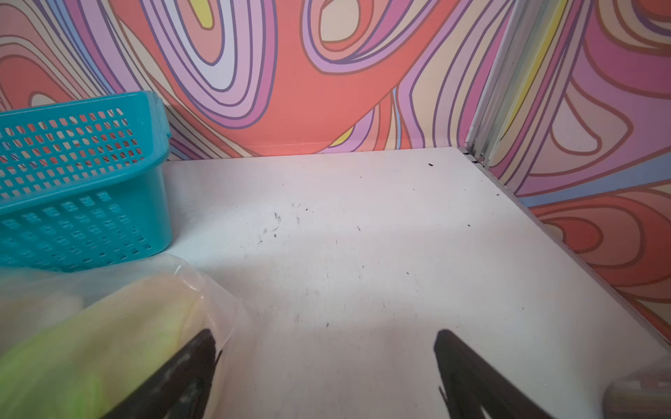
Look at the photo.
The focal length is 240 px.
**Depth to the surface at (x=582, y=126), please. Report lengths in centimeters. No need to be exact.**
~28 centimeters

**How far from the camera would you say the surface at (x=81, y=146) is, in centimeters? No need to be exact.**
~34 centimeters

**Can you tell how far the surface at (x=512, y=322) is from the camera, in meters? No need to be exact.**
~0.19 meters

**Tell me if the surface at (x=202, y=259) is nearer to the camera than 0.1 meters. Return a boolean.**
False

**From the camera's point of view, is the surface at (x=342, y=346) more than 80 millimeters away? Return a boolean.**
True

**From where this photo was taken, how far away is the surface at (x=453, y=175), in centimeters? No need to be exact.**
~36 centimeters

